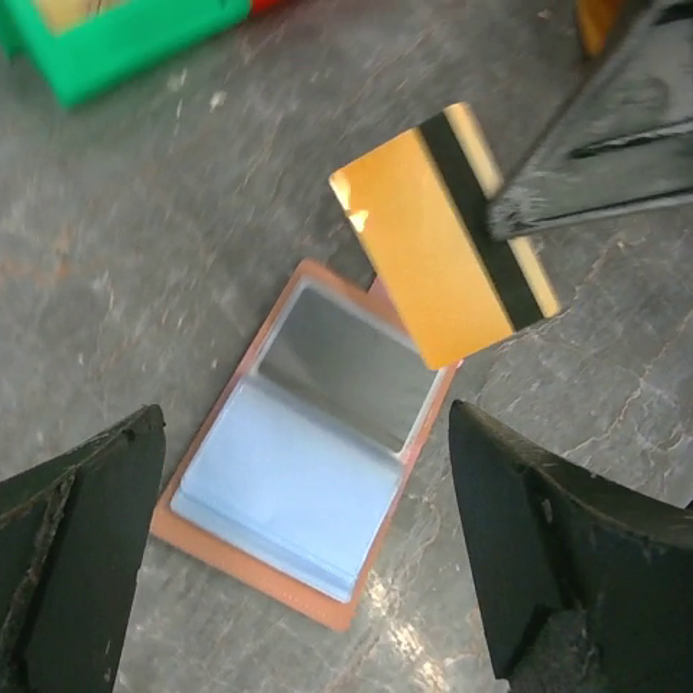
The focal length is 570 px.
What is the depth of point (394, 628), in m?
0.275
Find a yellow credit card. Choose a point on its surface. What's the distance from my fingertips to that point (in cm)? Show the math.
Where the fingertips would meet: at (305, 423), depth ≈ 14.9 cm
Yellow credit card: at (467, 289), depth ≈ 21.1 cm
Ahead = object depth - fingertip depth = 21.1 - 14.9 = 6.2 cm
Right of the fingertips ≈ 5.9 cm
Down from the fingertips ≈ -4.2 cm
Straight-line distance = √(ahead² + right² + down²) = √(6.2² + 5.9² + (-4.2)²) = 9.5 cm
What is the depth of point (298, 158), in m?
0.329
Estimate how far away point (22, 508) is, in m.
0.081
